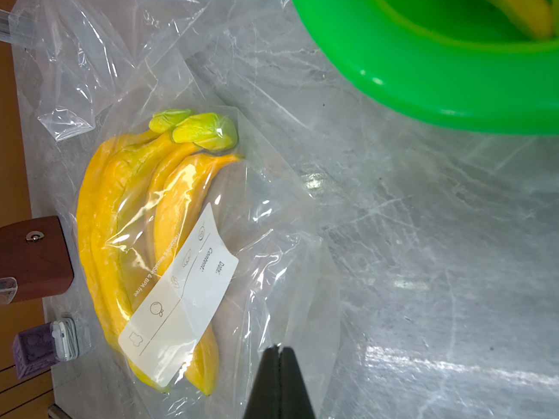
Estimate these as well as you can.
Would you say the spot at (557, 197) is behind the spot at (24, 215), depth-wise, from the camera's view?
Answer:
No
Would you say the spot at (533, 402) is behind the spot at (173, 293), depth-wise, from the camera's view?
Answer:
No
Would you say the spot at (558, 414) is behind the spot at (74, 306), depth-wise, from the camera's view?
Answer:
No
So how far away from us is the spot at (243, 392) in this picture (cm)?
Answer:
24.7 centimeters
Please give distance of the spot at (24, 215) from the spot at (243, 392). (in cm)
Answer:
59.5 centimeters
